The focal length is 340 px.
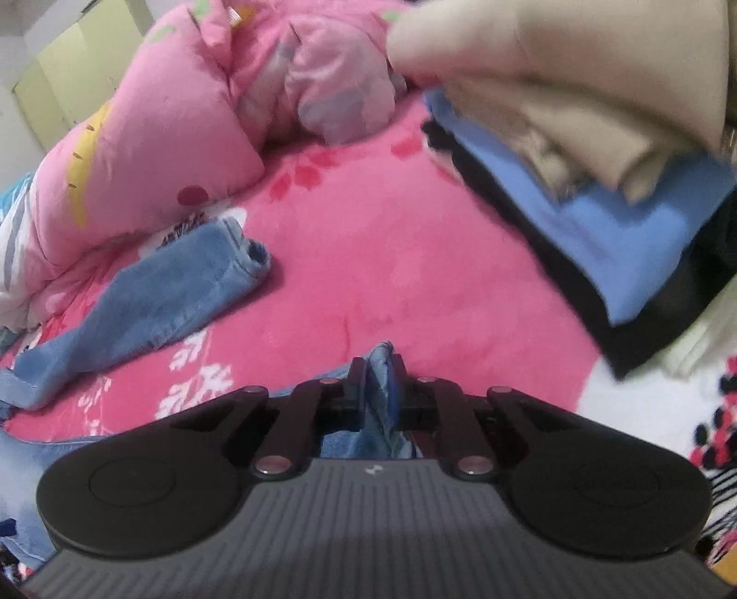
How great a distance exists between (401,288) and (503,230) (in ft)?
0.25

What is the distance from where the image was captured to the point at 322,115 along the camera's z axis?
16.32 inches

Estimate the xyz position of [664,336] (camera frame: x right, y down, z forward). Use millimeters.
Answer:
(125, 21, 108)

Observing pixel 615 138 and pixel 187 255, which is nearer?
pixel 615 138

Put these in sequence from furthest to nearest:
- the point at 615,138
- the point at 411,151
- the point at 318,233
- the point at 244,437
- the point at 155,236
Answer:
1. the point at 155,236
2. the point at 411,151
3. the point at 318,233
4. the point at 615,138
5. the point at 244,437

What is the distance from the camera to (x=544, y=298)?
0.17m

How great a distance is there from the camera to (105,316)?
227 mm

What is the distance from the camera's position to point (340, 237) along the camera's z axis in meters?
0.28

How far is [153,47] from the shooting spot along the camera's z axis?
11.81 inches

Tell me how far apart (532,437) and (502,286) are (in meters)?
0.13

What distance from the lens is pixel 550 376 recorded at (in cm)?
13.5

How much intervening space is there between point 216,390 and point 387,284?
0.13 meters

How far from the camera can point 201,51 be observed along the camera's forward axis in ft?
1.06

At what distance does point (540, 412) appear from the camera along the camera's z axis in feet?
0.24

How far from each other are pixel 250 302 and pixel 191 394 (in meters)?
0.08

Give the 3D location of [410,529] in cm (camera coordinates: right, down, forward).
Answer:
(0.5, 3.6, 4.2)

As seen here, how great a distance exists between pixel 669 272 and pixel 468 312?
0.346 feet

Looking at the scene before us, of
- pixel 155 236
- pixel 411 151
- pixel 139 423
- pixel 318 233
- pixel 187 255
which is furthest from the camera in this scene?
pixel 155 236

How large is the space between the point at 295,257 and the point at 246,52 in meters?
0.32

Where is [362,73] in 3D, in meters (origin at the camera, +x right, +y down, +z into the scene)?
(-0.014, -0.260, 0.361)

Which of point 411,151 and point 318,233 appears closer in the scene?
point 318,233

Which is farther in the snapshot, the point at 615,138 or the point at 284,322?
the point at 284,322

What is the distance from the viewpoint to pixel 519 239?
201mm
